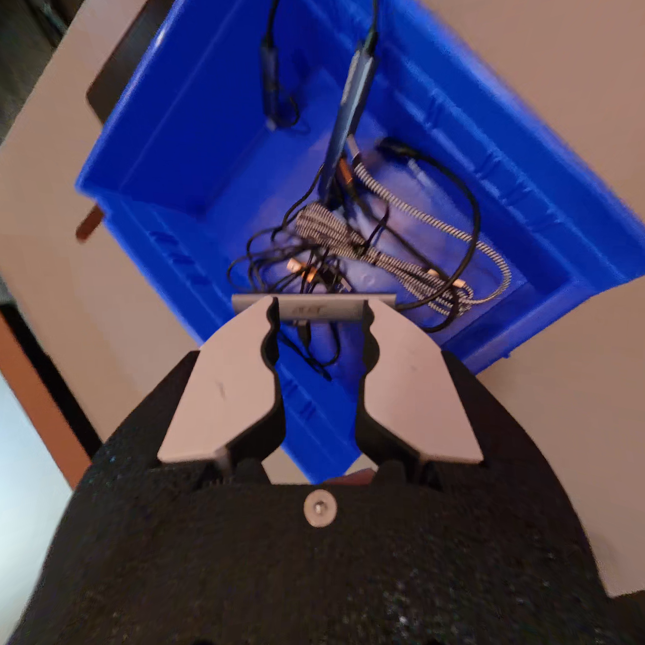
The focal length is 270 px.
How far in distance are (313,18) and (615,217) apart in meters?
0.230

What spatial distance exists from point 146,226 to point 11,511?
0.470 meters

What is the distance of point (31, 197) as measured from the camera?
1.153 ft

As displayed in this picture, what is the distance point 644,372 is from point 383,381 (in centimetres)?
25.7

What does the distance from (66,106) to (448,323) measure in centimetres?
48.3

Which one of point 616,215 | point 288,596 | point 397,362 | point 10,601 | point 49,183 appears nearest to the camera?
point 288,596

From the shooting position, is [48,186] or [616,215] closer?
[616,215]

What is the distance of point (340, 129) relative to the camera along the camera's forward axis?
0.608ft

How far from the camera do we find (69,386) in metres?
0.379

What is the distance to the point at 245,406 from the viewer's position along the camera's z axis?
0.072m

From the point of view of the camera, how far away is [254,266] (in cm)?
25.6

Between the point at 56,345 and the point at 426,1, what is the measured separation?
554 millimetres

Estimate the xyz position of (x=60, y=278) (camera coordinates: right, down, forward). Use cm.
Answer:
(-34.4, -5.7, 35.6)

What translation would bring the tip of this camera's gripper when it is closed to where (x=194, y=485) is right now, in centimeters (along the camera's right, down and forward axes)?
(-2.6, 4.4, -8.7)

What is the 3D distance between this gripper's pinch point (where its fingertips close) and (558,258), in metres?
0.151

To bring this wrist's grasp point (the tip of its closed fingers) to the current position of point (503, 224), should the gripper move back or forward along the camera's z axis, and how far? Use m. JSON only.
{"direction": "forward", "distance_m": 0.044}

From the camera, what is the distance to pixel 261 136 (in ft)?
0.845

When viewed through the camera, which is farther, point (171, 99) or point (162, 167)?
point (162, 167)

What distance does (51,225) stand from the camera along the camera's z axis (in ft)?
1.141

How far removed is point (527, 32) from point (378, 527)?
0.321m

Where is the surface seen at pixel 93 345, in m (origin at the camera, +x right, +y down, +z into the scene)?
(-0.300, 0.030, 0.354)

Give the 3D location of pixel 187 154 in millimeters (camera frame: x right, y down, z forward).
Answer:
(-115, -143, 230)

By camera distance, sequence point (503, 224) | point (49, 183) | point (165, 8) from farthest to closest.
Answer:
1. point (49, 183)
2. point (165, 8)
3. point (503, 224)

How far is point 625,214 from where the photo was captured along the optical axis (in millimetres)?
117

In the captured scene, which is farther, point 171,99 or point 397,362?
point 171,99

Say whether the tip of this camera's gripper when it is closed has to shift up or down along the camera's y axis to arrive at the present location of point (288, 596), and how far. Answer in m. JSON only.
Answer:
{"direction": "down", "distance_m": 0.051}

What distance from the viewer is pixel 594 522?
0.225 m
